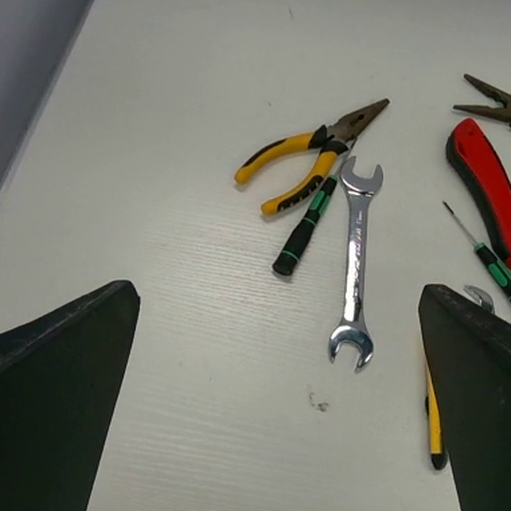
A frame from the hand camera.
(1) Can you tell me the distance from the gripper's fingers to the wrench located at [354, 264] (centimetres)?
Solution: Straight-line range from the fingertips to the wrench located at [354, 264]: 28.1 centimeters.
